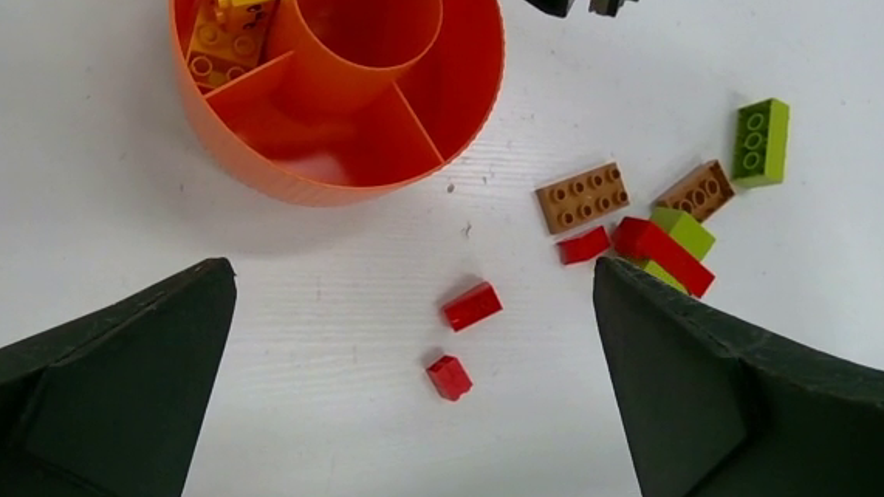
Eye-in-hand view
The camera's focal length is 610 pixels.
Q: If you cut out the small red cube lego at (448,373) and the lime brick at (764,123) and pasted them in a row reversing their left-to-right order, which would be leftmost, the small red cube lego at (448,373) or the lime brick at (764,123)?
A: The lime brick
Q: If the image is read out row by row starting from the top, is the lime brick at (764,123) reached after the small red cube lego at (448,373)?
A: No
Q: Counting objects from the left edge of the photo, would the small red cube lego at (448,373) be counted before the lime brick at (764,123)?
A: Yes
